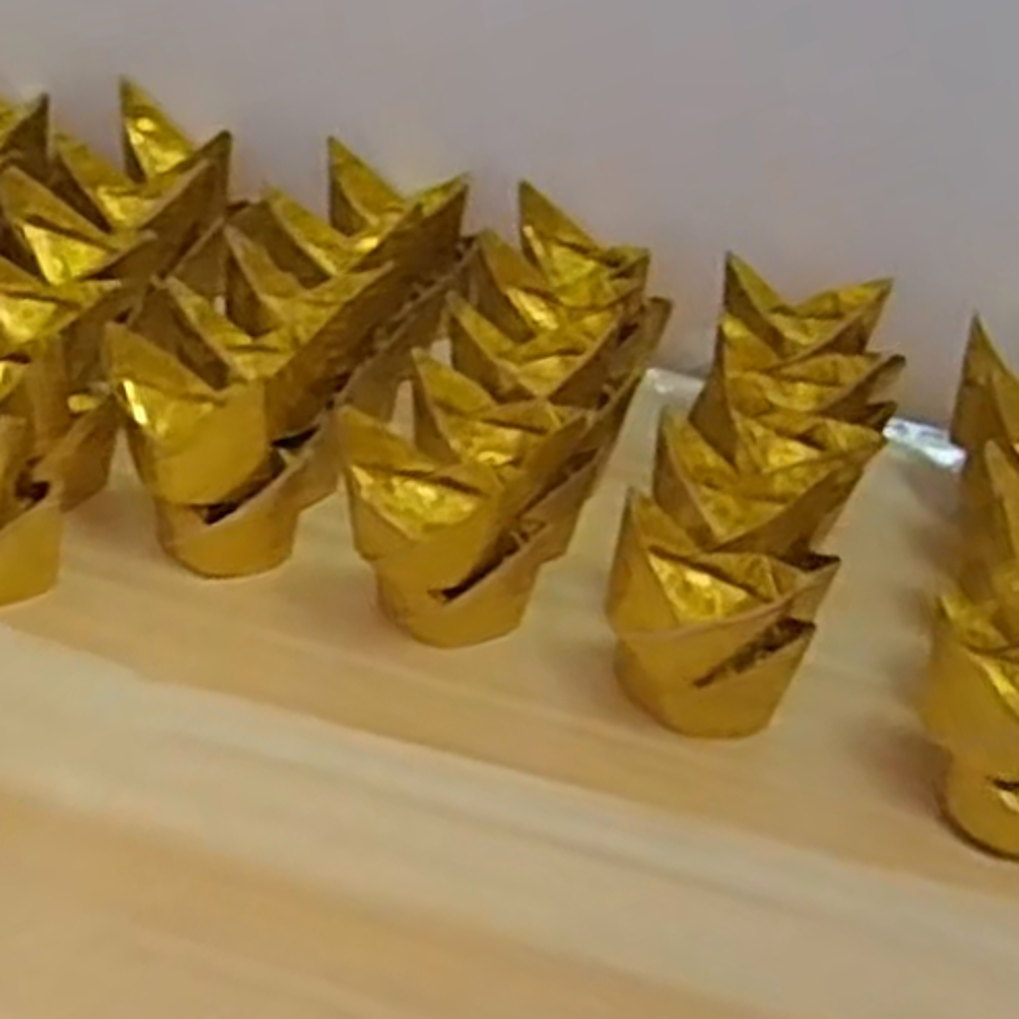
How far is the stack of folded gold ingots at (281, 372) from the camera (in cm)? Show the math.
Opposite edges: (379, 174), (166, 554)
Physical size ≈ 14.9 cm
Apparent size = √((379 − 166)² + (554 − 174)²) = 436 px
Focal length ≈ 1510 px
Depth = focal length × physical size ÷ apparent size = 1510 × 14.9 ÷ 436 = 51.6 cm
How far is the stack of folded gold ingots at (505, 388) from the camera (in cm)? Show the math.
Opposite edges: (634, 247), (408, 636)
Physical size ≈ 15.2 cm
Apparent size = √((634 − 408)² + (636 − 247)²) = 450 px
Depth = focal length × physical size ÷ apparent size = 1510 × 15.2 ÷ 450 = 51.0 cm
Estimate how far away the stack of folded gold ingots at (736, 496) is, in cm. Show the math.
Opposite edges: (834, 287), (671, 731)
Physical size ≈ 15.4 cm
Apparent size = √((834 − 671)² + (731 − 287)²) = 473 px
Depth = focal length × physical size ÷ apparent size = 1510 × 15.4 ÷ 473 = 49.2 cm
